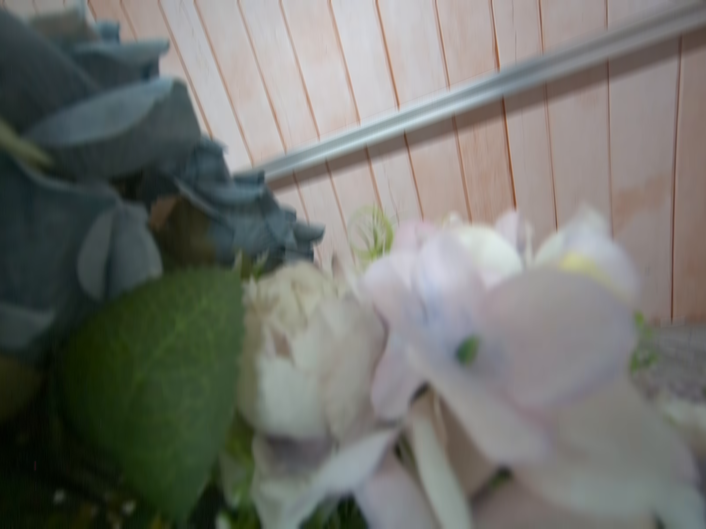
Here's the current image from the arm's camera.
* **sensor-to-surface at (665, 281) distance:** 0.461 m
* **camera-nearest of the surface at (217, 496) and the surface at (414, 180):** The surface at (217, 496)
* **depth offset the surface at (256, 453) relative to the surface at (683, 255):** -0.377 m
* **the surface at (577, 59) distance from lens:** 0.355 m
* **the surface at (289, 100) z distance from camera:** 0.497 m
